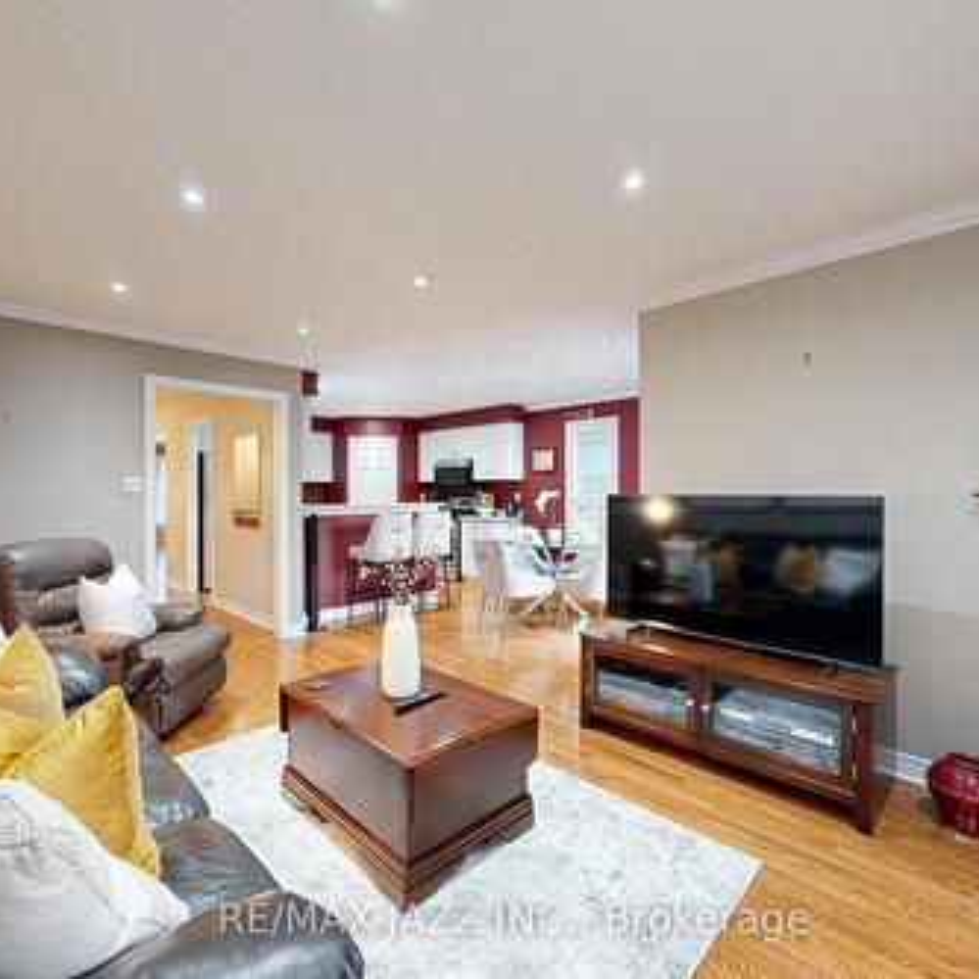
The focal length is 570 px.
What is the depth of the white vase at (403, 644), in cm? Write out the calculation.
Edge pixels: (401, 602), (400, 700)
Physical size ≈ 37.3 cm
Size in the image = √((401 − 400)² + (700 − 602)²) = 98 px
Depth = focal length × physical size ÷ size in the image = 570 × 37.3 ÷ 98 = 216.9 cm
